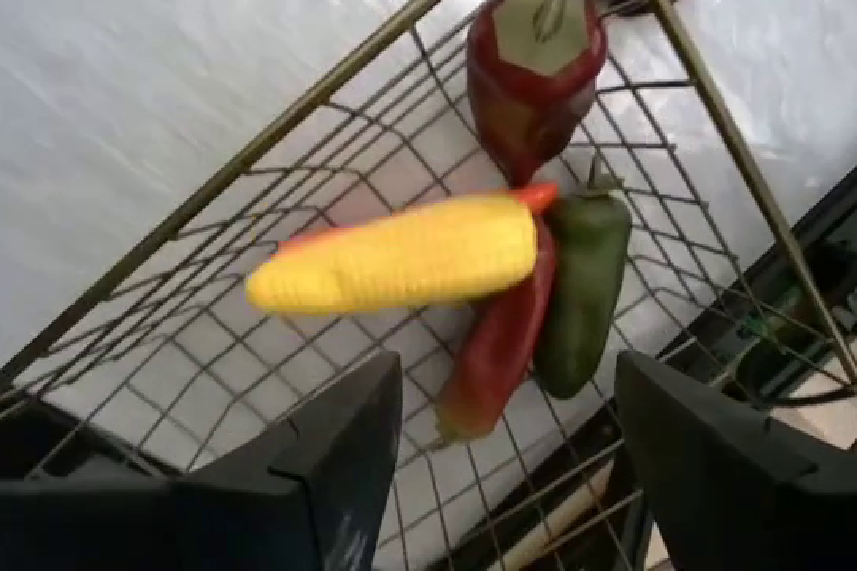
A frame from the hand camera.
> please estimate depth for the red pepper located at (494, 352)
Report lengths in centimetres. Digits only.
24.3
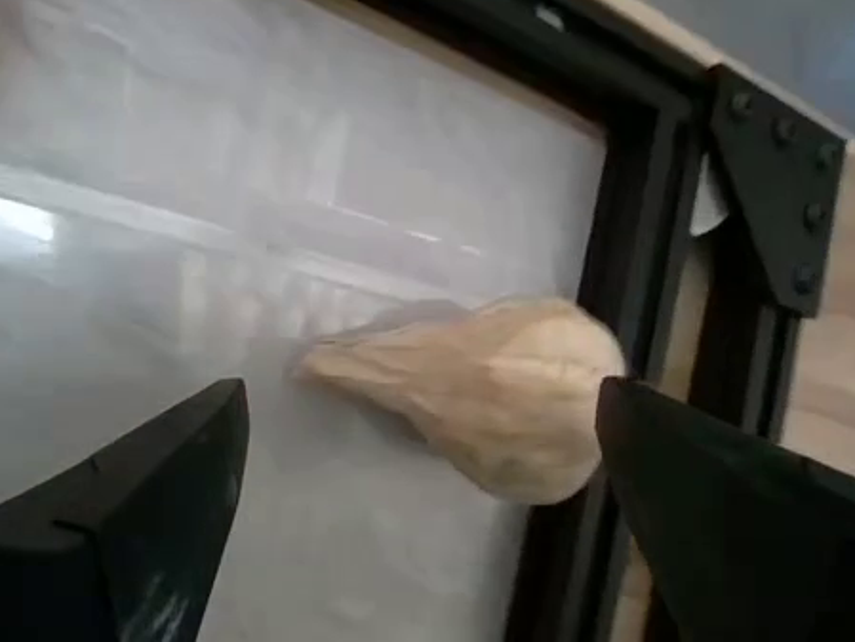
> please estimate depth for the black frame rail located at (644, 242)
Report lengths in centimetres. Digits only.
16.2
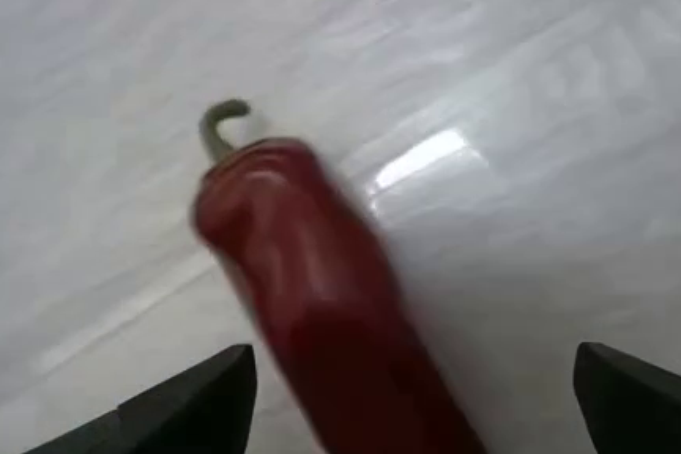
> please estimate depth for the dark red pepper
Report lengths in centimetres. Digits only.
11.1
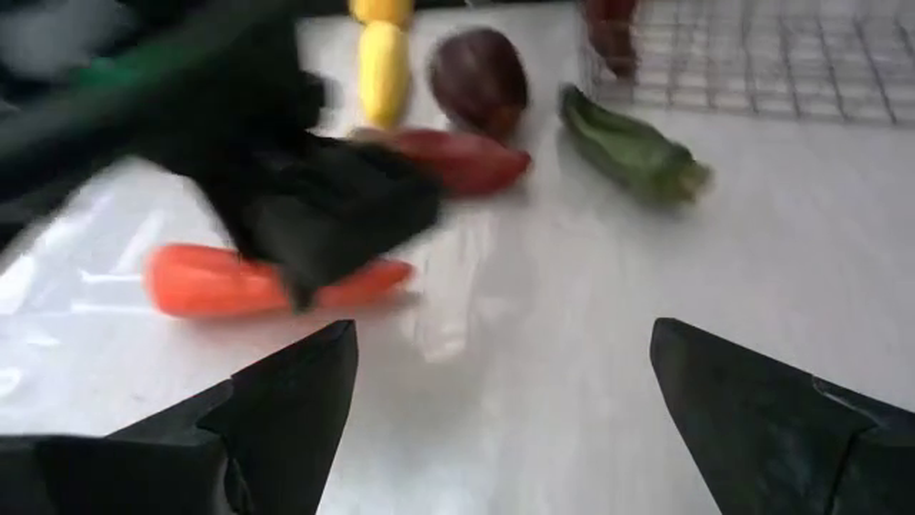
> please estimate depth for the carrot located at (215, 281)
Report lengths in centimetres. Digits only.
24.5
